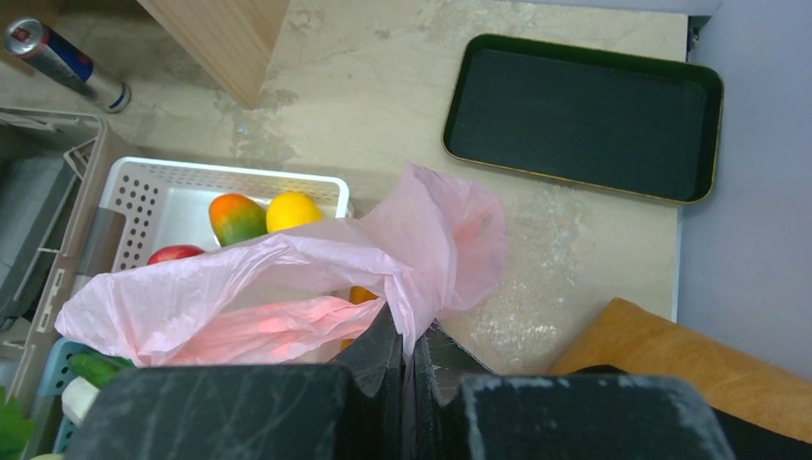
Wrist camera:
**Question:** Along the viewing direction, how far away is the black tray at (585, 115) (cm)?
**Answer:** Approximately 52.0 cm.

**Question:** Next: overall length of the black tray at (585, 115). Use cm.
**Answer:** 32.0 cm, roughly.

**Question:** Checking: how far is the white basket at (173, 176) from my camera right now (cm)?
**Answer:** 52.5 cm, roughly.

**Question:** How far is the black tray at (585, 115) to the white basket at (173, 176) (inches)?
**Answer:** Around 20.7 in, point to point.

